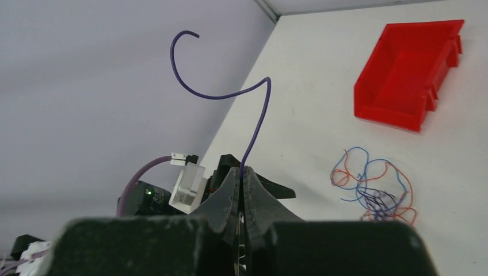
For the red plastic bin, the width is 12.5 centimetres.
